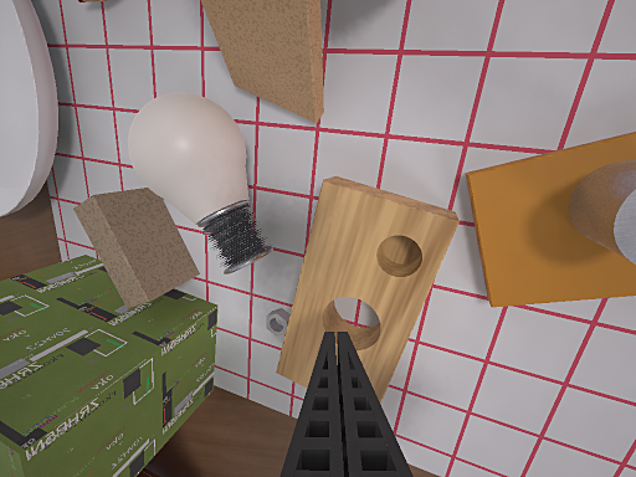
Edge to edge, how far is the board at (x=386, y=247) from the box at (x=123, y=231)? about 67 millimeters
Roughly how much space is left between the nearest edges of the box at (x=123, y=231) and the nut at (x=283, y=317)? about 50 millimeters
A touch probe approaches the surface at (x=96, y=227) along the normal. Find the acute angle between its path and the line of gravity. about 0°
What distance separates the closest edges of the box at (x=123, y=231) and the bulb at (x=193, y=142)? about 29 millimeters
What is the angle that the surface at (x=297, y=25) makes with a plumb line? about 37°
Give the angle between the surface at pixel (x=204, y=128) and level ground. about 60°
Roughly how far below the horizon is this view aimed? about 65°
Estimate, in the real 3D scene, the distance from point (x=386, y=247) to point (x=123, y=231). about 129 millimeters
